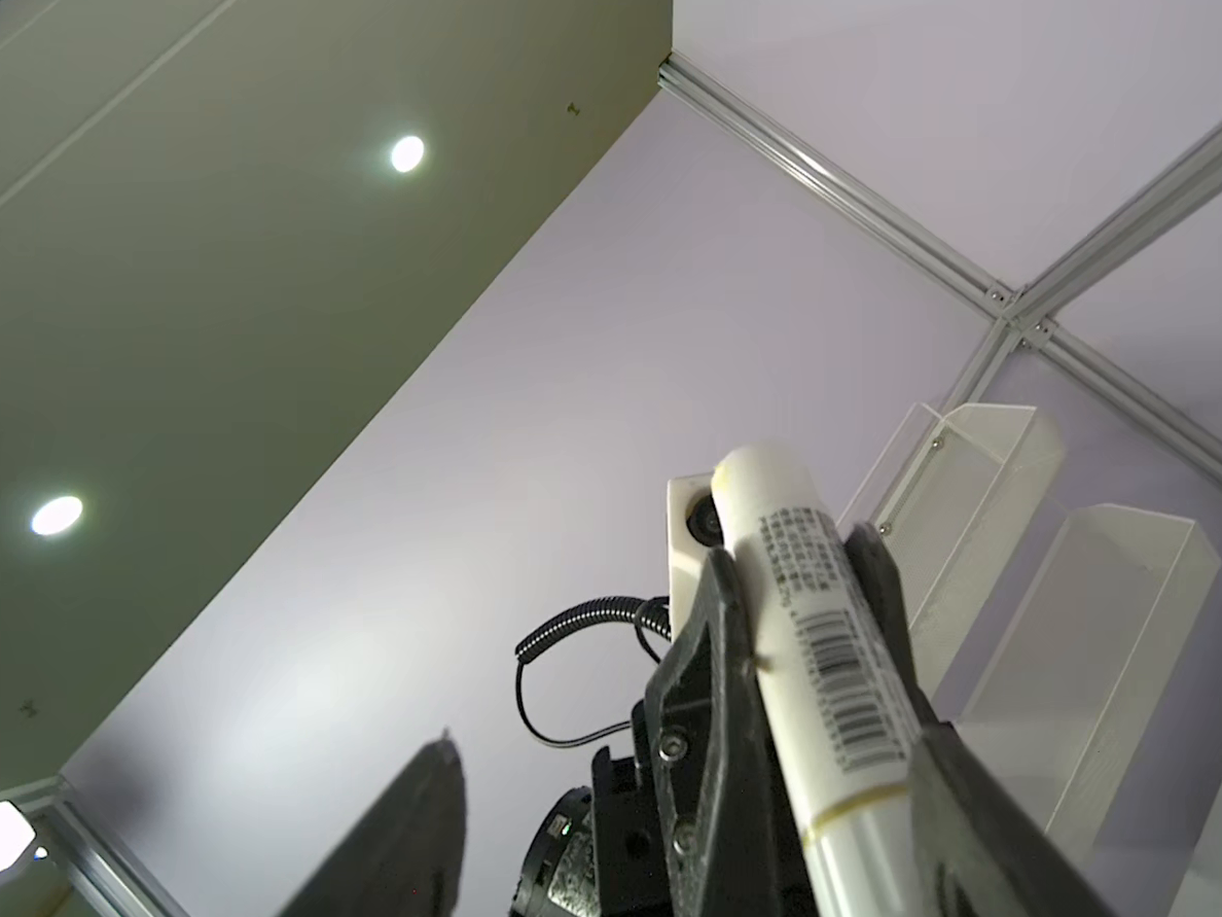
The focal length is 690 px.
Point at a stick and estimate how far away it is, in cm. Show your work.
Pixel: (817, 684)
Edges: (769, 726), (906, 691)
Apparent span = √((906 − 769)² + (726 − 691)²) = 141 px
Real span ≈ 2.4 cm
Distance = focal length × real span ÷ apparent span = 690 × 2.4 ÷ 141 = 11.7 cm
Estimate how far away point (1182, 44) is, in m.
0.52
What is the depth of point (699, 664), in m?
0.16
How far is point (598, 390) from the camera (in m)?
0.83
